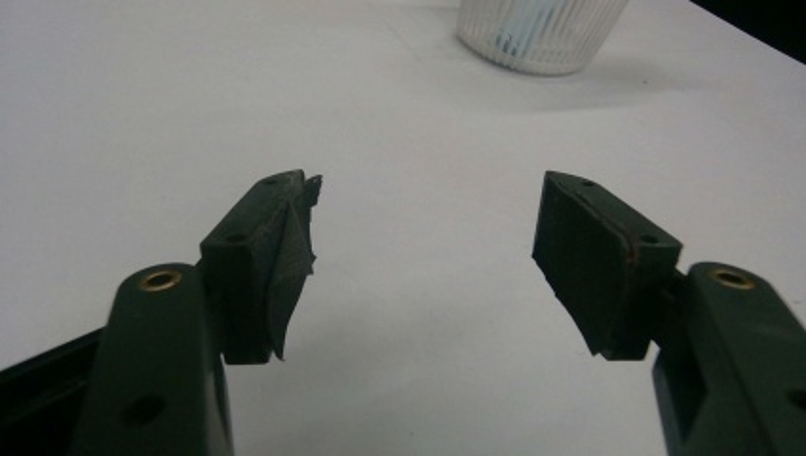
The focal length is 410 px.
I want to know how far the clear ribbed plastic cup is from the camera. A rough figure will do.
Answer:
302 mm
